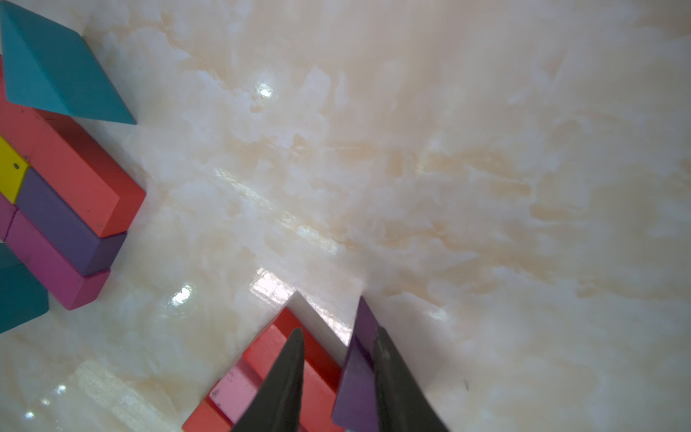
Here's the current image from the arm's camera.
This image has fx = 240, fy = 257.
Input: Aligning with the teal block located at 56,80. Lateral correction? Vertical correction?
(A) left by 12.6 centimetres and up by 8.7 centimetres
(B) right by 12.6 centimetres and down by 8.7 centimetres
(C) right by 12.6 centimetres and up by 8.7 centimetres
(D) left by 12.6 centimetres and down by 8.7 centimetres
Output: A
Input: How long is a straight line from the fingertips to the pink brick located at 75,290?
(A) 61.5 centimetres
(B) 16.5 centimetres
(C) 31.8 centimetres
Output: B
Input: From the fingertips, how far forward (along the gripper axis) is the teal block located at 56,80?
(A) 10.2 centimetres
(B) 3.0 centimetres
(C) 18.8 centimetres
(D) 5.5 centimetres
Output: D
